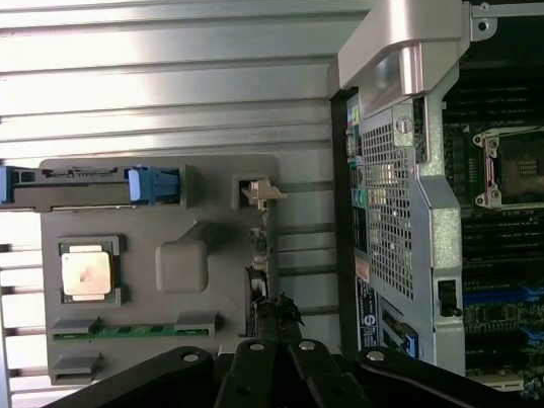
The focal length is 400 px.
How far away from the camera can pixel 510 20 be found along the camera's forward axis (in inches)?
8.54

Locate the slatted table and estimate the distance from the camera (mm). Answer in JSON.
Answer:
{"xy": [137, 69], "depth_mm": 361}

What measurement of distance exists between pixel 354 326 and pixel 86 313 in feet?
0.804

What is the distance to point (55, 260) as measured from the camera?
356 mm

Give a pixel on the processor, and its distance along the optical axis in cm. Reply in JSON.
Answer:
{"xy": [86, 273], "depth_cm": 34.5}

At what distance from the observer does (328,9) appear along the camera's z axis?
364 mm

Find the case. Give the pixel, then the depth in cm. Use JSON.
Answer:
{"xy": [400, 211], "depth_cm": 25.1}

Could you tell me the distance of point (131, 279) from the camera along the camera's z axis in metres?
0.363

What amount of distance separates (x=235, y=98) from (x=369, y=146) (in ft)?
0.445

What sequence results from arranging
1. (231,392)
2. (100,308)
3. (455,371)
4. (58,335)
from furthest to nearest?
1. (100,308)
2. (58,335)
3. (455,371)
4. (231,392)

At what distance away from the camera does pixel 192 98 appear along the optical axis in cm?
36.4

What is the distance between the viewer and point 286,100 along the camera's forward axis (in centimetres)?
36.9

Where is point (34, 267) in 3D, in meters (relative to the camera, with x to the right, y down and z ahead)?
(-0.222, 0.060, 0.365)

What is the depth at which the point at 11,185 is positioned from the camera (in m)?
0.209

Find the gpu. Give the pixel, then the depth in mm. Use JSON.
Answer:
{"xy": [256, 251], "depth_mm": 306}

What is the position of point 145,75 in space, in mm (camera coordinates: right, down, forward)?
(-117, -119, 360)

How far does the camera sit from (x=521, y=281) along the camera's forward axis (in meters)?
0.374

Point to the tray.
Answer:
(152,292)

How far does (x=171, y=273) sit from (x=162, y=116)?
187 millimetres

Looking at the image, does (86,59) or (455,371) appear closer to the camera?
(455,371)

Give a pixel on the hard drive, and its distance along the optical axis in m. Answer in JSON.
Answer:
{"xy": [76, 177], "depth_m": 0.213}

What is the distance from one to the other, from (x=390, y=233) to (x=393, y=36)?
126mm

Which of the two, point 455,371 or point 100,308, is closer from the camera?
point 455,371
